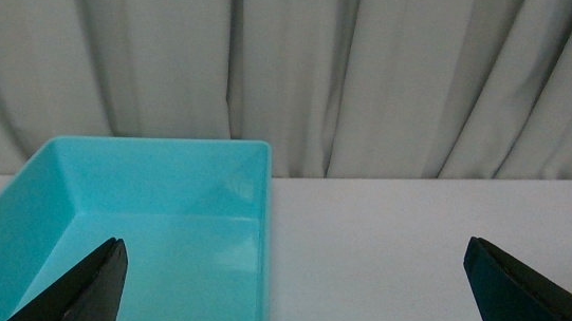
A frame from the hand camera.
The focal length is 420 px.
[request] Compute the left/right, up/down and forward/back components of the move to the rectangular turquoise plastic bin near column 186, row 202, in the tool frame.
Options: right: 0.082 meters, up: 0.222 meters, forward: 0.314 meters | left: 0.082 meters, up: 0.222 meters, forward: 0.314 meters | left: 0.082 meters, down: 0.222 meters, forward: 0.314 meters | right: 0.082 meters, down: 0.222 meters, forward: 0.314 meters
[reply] left: 0.082 meters, down: 0.222 meters, forward: 0.314 meters
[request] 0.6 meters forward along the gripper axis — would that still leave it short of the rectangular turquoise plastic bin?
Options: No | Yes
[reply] No
